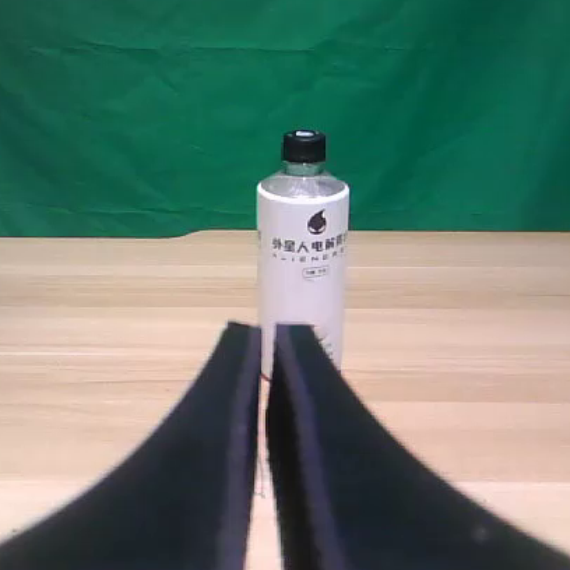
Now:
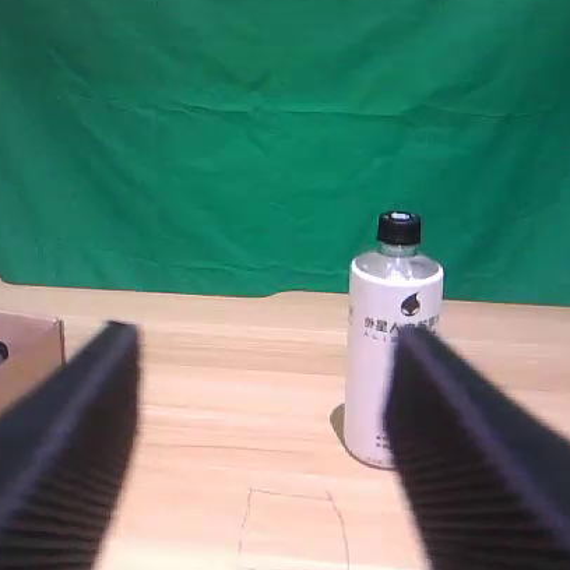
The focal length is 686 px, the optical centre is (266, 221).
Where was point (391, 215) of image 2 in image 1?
[295, 134]
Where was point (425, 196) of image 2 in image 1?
[338, 130]
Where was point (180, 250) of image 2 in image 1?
[94, 197]
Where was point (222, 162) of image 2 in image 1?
[132, 103]
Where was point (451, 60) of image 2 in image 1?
out of view
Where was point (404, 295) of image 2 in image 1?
[310, 213]
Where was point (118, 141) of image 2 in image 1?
[19, 84]
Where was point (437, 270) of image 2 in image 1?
[343, 188]
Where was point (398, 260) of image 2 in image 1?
[304, 179]
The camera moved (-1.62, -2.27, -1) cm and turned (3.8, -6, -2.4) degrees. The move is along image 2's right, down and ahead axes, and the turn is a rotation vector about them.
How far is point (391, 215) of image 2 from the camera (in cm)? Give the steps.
In image 1: (295, 134)
Lens distortion: small
Corrected for the turn = (295, 134) rotated by (-3.8, 6, 2.4) degrees = (370, 182)
Parallax in y = 182 − 215 = -33 px
Pixels from centre = 182 − 221 = -39 px
Depth = (focal length × move down − pixels from centre × move ahead) ÷ parallax = (686 × (-2.27) − (-39) × (-1)) ÷ (-33) = (-1557.22 − 39) ÷ (-33) = -1596.22 ÷ (-33) = 48.4 cm
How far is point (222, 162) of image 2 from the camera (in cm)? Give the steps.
In image 1: (132, 103)
Lens distortion: small
Corrected for the turn = (132, 103) rotated by (-3.8, 6, 2.4) degrees = (210, 147)
Parallax in y = 147 − 162 = -15 px
Pixels from centre = 147 − 221 = -74 px
Depth = (focal length × move down − pixels from centre × move ahead) ÷ parallax = (686 × (-2.27) − (-74) × (-1)) ÷ (-15) = (-1557.22 − 74) ÷ (-15) = -1631.22 ÷ (-15) = 108.7 cm
